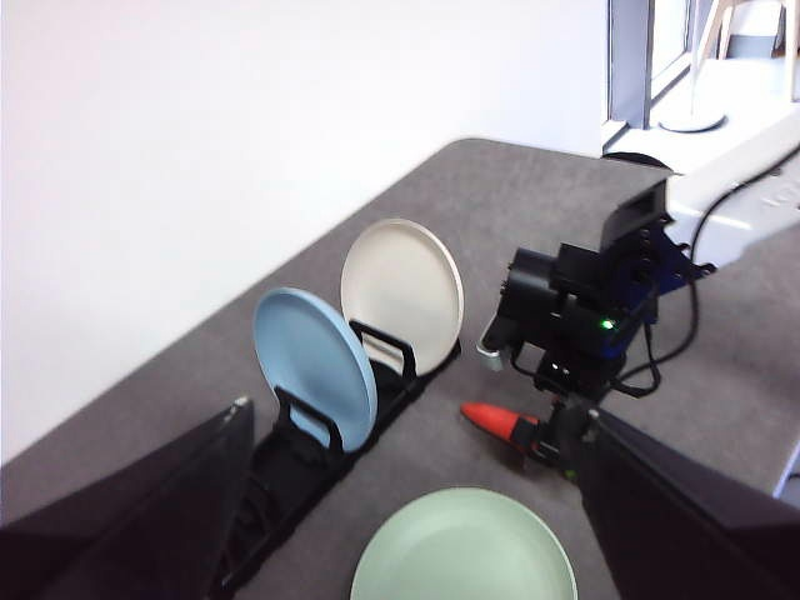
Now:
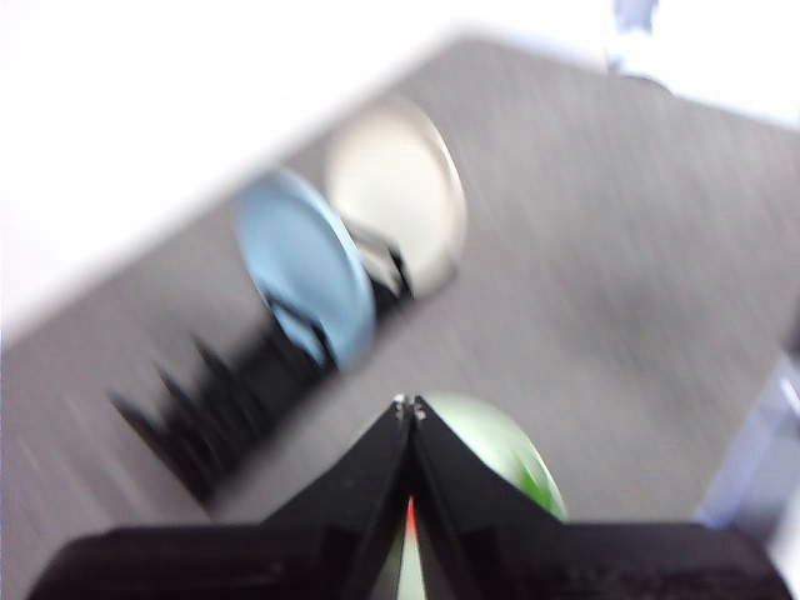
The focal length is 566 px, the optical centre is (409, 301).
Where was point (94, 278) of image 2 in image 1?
[111, 381]
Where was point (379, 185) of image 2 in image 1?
[383, 281]
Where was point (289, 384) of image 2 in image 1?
[298, 483]
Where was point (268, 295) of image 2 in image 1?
[277, 394]
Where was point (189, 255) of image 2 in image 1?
[202, 355]
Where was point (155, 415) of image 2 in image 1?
hidden
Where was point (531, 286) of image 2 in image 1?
hidden
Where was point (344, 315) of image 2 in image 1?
[351, 411]
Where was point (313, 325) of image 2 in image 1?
[320, 423]
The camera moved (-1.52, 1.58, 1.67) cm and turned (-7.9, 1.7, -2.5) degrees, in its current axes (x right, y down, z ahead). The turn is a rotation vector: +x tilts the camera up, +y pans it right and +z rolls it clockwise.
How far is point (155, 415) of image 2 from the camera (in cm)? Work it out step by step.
Same point in image 1: hidden, so can't triangulate
Depth ≈ 65.1 cm
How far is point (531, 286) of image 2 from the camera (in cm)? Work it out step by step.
Same point in image 1: hidden, so can't triangulate
Depth ≈ 71.1 cm
